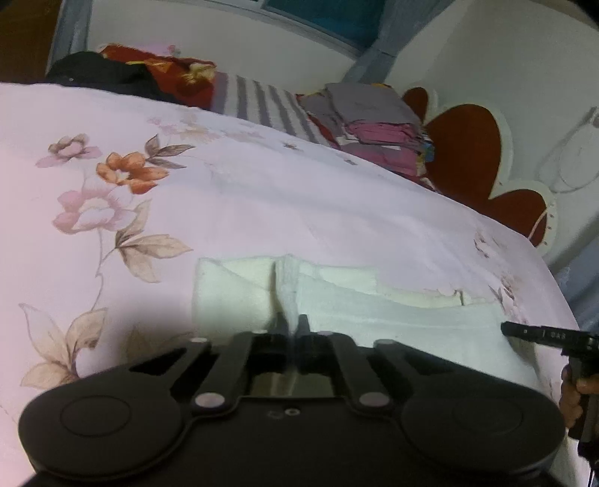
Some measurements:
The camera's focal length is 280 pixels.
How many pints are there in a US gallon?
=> There are 8 pints in a US gallon.
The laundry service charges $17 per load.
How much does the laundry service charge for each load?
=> $17 per load
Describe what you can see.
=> A black gripper is over a white cloth on a pink floral bedsheet, with folded fabrics, a red headboard with a white border and a curtained window behind, and a hand holding a black device at the right.
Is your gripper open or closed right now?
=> It looks closed, with its tips together.
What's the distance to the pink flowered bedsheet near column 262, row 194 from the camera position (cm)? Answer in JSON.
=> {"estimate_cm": 23.9}
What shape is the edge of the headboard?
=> Rounded lobes, like petals
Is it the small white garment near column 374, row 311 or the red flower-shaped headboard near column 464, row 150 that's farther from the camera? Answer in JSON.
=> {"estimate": "red flower-shaped headboard"}
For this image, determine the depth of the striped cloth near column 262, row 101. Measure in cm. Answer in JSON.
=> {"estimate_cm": 121.3}
